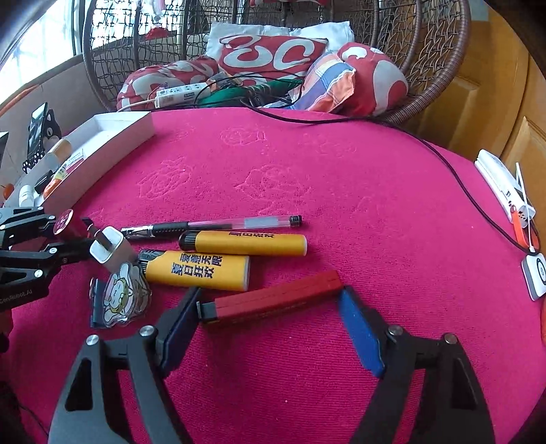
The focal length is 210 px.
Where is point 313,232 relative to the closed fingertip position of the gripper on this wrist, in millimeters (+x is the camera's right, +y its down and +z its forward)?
(29, -35, 20)

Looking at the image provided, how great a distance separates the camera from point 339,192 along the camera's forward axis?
175mm

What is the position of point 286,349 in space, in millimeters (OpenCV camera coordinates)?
(8, 64, 100)

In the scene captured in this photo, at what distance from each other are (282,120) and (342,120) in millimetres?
100

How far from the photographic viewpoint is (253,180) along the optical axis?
0.608 ft

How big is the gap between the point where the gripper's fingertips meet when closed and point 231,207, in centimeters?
7.3

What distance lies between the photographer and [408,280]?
4.76 inches

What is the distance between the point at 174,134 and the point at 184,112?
0.302 feet

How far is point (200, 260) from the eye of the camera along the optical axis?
0.121 metres

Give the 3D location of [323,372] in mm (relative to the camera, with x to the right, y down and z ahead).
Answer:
(28, 75, 91)

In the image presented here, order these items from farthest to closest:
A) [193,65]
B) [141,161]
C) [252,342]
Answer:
[193,65] → [141,161] → [252,342]

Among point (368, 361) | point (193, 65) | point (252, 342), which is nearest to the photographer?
point (368, 361)

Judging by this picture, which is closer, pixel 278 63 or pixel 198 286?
pixel 198 286

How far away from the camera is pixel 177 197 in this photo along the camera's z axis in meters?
0.174

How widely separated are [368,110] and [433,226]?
0.208 metres

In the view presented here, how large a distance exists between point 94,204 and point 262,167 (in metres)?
0.196

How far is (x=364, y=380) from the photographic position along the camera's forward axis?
8.5cm

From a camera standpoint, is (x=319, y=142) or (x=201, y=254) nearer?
(x=201, y=254)

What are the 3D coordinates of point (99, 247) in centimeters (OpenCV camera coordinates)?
(-11.7, 1.1, 10.8)

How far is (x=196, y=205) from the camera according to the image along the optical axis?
6.58 inches

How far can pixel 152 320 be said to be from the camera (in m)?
0.107

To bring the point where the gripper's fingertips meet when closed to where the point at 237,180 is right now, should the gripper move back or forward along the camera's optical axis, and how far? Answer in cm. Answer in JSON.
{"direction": "forward", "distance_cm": 5.6}

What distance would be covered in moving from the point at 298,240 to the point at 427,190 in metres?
0.172

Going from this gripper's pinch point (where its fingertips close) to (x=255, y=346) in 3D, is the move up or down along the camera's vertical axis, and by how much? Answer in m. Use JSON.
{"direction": "down", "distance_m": 0.026}

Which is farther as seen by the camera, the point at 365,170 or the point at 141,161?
the point at 141,161

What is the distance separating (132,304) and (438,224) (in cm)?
24.6

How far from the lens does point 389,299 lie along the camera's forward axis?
114mm
